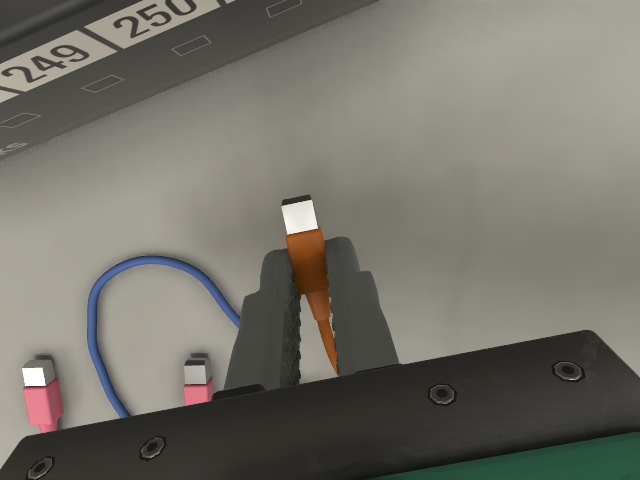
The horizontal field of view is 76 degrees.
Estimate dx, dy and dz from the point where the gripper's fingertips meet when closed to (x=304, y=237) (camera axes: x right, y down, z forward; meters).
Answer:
(-0.003, -0.011, -0.012)

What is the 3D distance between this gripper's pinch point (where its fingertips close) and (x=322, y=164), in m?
0.071

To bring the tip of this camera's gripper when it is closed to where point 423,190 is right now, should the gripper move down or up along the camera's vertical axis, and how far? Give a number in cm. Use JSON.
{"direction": "up", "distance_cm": 3.6}

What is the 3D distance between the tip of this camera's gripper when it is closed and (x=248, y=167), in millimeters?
79

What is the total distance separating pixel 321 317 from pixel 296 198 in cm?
4.7

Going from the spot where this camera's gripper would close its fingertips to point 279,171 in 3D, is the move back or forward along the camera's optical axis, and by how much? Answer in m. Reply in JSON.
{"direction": "forward", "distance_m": 0.052}

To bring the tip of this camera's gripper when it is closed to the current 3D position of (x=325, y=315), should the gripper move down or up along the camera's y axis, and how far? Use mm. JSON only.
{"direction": "down", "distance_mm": 20}

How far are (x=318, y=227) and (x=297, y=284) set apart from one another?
23 mm

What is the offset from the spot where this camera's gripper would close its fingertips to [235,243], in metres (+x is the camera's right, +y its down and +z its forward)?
(-0.043, -0.008, 0.060)

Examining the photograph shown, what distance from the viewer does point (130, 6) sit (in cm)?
12.0

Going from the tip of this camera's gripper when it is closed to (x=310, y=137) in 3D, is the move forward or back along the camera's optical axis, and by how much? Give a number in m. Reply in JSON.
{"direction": "forward", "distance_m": 0.049}

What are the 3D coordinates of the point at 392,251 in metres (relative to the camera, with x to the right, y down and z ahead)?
(0.040, 0.006, 0.224)

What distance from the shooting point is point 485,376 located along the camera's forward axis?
6.9cm

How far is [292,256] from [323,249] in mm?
12

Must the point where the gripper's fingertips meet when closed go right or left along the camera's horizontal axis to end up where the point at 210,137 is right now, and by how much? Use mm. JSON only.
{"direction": "left", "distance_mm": 54}

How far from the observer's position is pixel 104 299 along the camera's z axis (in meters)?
0.232

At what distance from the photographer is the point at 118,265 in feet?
0.735

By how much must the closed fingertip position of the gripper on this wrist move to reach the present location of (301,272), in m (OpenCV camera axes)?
(-0.004, 0.002, -0.010)

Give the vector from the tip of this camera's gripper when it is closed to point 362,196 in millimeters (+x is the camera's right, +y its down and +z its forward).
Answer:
(26, -33, 54)

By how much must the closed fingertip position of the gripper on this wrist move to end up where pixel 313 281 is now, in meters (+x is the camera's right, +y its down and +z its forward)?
(0.001, 0.006, -0.009)
